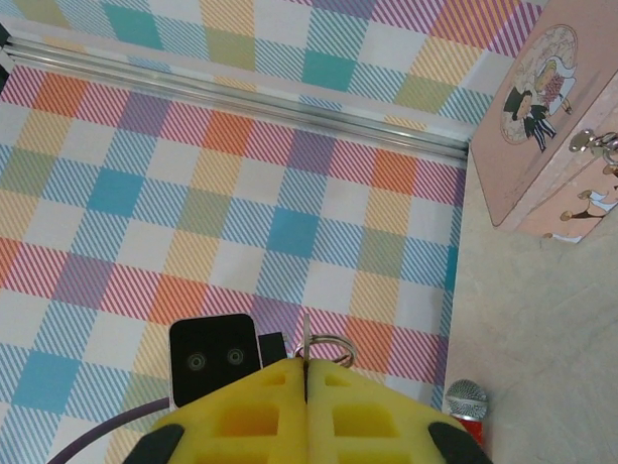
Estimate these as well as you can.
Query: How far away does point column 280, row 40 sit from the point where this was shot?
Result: 65.4 centimetres
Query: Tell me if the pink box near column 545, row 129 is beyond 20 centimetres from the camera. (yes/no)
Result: Yes
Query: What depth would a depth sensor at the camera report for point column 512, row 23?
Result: 53.6 centimetres
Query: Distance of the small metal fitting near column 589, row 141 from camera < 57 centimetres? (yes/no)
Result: Yes
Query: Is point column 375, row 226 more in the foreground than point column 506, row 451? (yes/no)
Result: No
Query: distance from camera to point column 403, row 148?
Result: 83.0 centimetres
